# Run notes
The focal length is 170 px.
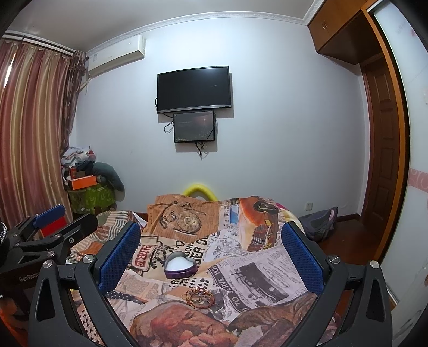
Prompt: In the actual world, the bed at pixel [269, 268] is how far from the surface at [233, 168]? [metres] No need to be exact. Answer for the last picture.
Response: 1.3

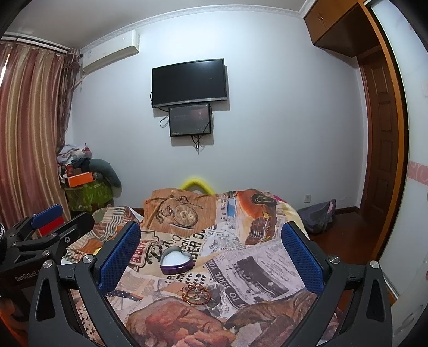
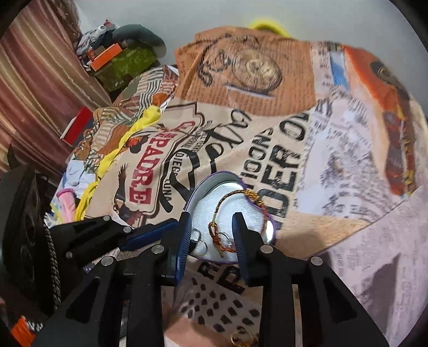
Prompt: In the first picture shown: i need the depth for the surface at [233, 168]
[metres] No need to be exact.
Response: 1.6

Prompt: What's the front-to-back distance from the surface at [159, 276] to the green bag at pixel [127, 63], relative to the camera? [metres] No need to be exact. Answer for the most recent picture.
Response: 1.0

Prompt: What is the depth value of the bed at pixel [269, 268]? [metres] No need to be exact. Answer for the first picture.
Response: 0.4

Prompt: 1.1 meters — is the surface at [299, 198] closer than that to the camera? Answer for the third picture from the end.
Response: nope

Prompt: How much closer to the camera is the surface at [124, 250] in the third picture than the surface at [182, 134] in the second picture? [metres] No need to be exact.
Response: 1.4

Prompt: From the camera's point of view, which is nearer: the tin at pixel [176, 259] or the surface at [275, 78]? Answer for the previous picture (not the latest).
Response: tin at pixel [176, 259]

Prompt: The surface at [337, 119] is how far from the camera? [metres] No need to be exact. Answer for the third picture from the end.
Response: 1.4

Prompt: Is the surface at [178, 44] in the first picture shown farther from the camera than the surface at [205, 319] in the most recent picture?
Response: yep

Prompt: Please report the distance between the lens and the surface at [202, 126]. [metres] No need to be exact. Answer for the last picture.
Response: 0.4

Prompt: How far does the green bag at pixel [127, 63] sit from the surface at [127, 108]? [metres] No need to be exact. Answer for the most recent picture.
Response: 0.7

